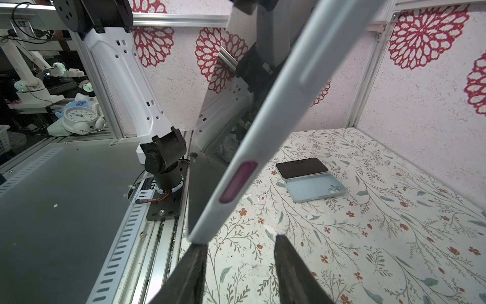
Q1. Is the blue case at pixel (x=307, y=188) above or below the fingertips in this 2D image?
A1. Above.

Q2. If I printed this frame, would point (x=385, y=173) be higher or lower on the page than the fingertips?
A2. Higher.

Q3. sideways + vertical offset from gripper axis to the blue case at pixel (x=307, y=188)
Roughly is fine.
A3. Right 7 in / down 8 in.

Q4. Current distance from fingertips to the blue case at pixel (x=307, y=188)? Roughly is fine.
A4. 16 in.

